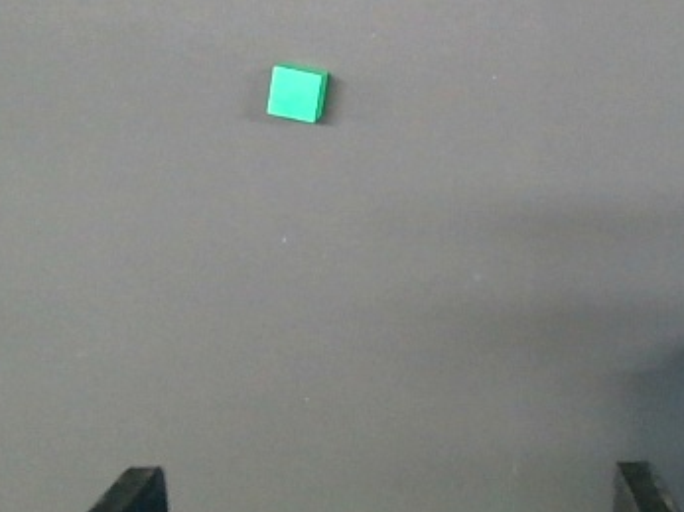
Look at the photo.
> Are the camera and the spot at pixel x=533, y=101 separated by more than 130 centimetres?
No.
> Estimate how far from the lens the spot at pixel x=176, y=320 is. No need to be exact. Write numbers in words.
Sixty-seven centimetres.
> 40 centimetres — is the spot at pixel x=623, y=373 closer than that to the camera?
No.
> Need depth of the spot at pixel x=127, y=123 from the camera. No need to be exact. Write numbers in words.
Sixty-two centimetres.
